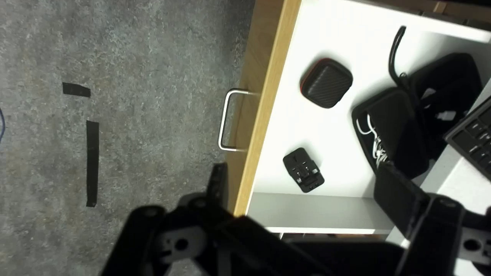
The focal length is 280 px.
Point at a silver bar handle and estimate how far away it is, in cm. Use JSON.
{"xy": [223, 119], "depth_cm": 43.6}
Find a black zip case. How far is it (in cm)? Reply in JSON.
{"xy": [388, 119], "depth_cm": 48.5}
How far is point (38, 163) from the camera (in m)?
1.27
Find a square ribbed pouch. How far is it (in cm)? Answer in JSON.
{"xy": [328, 84], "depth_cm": 44.5}
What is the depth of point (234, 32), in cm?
110.2
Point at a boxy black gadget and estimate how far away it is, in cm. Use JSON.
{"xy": [303, 170], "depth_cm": 51.9}
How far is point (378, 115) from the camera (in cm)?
48.1
